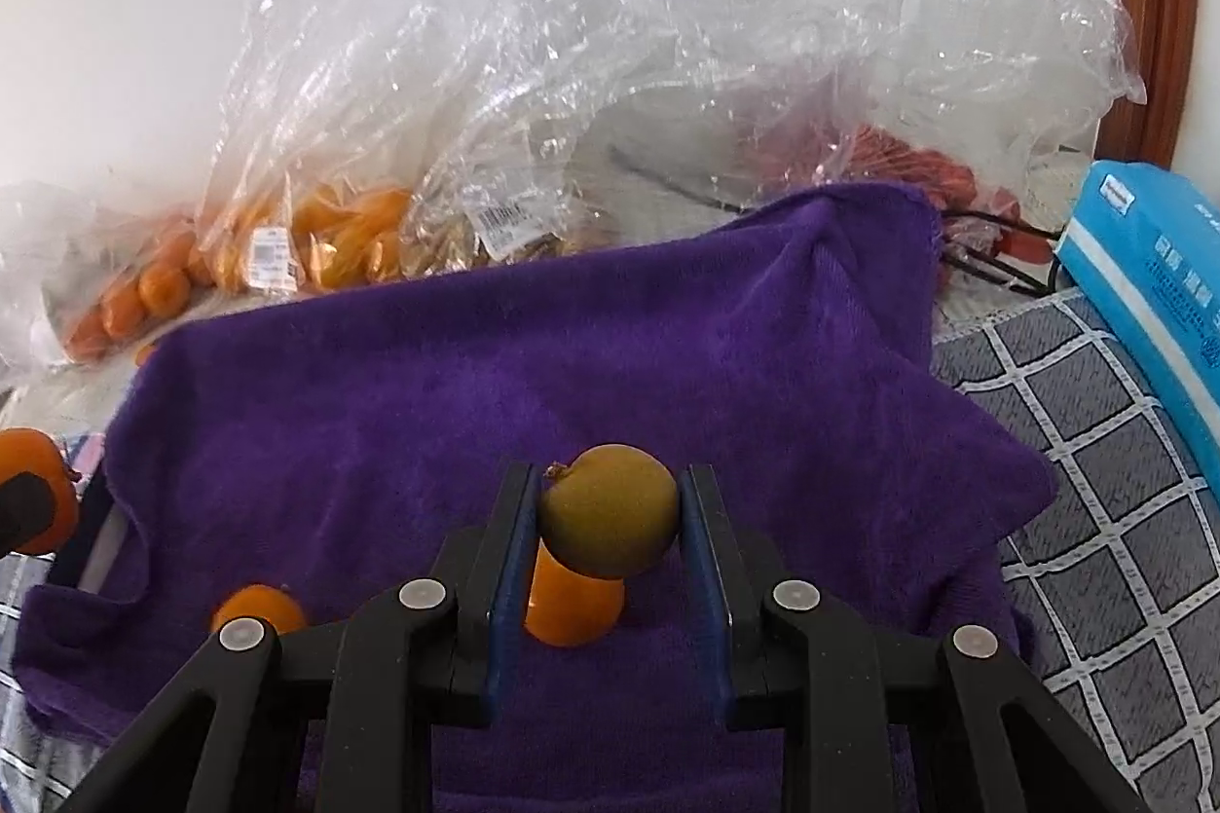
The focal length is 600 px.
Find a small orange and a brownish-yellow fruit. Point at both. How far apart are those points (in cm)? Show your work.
Small orange: pixel (573, 609), depth ~ 14.4 cm
Brownish-yellow fruit: pixel (606, 507), depth ~ 10.7 cm
Difference in the image plane ~ 4.1 cm
Depth difference = 14.4 - 10.7 = 3.7 cm
Straight-line distance = sqrt(difference in the image plane**2 + depth difference**2) = sqrt(4.1**2 + 3.7**2) = 5.5 cm
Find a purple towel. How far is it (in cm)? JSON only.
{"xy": [308, 450], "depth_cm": 22.7}
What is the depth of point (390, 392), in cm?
24.7
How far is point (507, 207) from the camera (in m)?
0.281
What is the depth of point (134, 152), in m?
0.365
